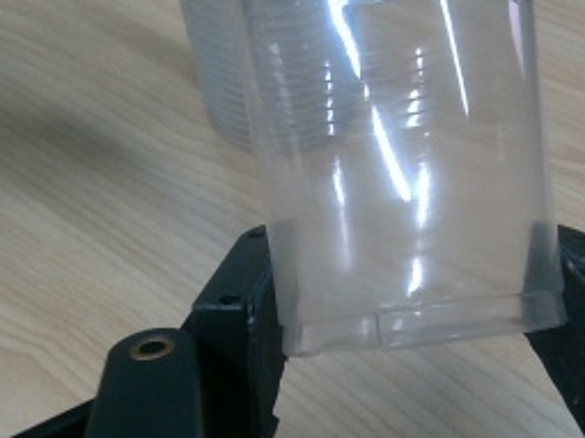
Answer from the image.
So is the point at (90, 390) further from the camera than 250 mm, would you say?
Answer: No.
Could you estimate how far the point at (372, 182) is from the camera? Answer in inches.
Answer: 3.3 in.
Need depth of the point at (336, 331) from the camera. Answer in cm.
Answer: 8.2 cm.
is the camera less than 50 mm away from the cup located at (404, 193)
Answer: No.
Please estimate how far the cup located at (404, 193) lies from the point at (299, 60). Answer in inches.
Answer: 1.1 in.
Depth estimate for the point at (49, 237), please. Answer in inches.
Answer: 8.2 in.
